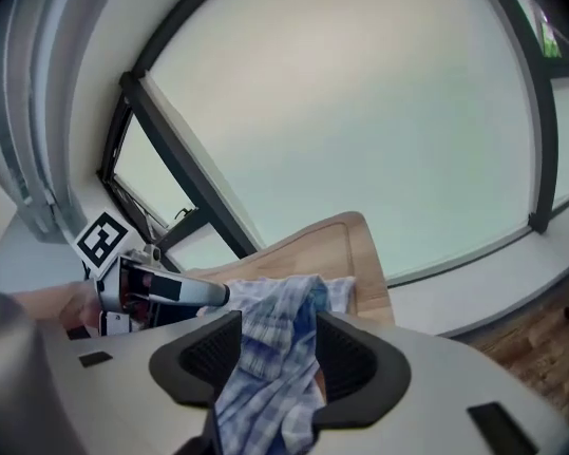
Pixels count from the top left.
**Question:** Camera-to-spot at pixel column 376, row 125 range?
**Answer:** 47.4 centimetres

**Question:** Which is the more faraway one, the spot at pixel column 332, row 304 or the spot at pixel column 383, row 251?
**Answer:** the spot at pixel column 383, row 251

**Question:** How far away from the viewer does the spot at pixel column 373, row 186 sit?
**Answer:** 59.2 centimetres

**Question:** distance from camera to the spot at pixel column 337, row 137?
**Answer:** 53.4 centimetres

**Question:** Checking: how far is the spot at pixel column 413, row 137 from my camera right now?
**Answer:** 45.4 centimetres

